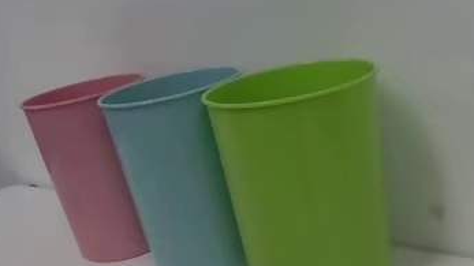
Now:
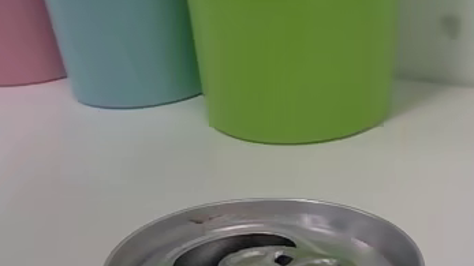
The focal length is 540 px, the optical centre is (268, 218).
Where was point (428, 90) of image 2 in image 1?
[424, 260]
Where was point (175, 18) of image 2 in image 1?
[229, 222]
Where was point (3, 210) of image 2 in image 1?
out of view
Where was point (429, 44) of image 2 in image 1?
[422, 224]
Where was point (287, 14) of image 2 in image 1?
[304, 241]
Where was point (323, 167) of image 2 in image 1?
out of view
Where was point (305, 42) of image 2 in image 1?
[318, 258]
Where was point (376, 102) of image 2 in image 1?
out of view
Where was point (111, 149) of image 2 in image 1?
out of view
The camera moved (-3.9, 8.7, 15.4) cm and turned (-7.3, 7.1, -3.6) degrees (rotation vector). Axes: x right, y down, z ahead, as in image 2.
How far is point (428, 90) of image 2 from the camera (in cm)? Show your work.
Match in image 1: (424, 260)
Lens distortion: small
Without the rotation = (424, 260) rotated by (7.3, -7.1, 3.6) degrees = (353, 198)
Disparity in y = 198 - 90 = 108 px
Pixels from centre = 198 - 218 = -20 px
Depth = (focal length * move down - pixels from centre * move ahead) / disparity = (540 * 8.7 - (-20) * 15.4) / 108 = (4698 - (-308)) / 108 = 5006 / 108 = 46.4 cm
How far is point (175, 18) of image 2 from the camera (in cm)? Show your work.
Match in image 1: (229, 222)
Lens distortion: small
Without the rotation = (229, 222) rotated by (7.3, -7.1, 3.6) degrees = (162, 148)
Disparity in y = 148 - 18 = 130 px
Pixels from centre = 148 - 218 = -70 px
Depth = (focal length * move down - pixels from centre * move ahead) / disparity = (540 * 8.7 - (-70) * 15.4) / 130 = (4698 - (-1078)) / 130 = 5776 / 130 = 44.4 cm
